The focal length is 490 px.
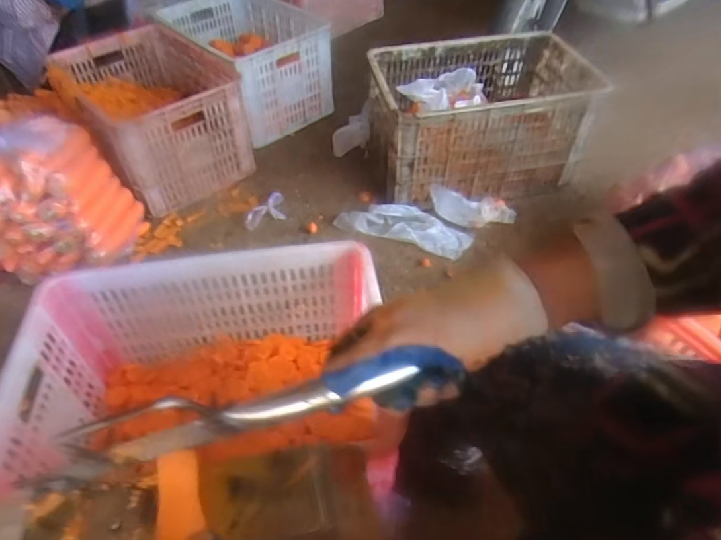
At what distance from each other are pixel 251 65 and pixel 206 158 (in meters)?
0.314

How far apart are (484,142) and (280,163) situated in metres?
0.634

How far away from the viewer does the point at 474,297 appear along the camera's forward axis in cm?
32.1

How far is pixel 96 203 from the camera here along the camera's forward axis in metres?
1.212

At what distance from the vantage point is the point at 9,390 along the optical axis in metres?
0.649

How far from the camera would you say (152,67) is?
1.618 meters

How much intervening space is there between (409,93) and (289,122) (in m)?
0.438

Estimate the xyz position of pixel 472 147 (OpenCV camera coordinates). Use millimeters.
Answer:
(298, -327, 1309)

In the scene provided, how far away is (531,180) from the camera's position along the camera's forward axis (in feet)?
4.537

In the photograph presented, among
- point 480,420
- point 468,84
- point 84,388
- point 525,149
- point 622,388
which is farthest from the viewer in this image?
point 468,84

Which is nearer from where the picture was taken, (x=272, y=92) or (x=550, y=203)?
(x=550, y=203)

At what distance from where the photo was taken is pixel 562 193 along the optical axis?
4.463 feet

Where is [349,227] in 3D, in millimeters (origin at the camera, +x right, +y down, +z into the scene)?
(-31, -119, 1340)

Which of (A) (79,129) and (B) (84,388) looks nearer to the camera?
(B) (84,388)

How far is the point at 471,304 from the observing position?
1.043 ft

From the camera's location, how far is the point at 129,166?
125.3 cm

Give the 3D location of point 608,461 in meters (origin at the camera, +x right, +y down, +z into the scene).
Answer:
(0.193, 0.150, 0.393)

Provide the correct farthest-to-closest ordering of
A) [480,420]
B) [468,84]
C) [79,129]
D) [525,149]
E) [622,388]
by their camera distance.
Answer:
1. [468,84]
2. [525,149]
3. [79,129]
4. [480,420]
5. [622,388]

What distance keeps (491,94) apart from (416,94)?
256mm

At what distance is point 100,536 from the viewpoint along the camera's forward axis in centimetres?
39.6

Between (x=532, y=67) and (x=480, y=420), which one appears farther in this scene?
(x=532, y=67)

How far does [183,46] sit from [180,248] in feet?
2.147

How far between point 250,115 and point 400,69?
1.611 feet
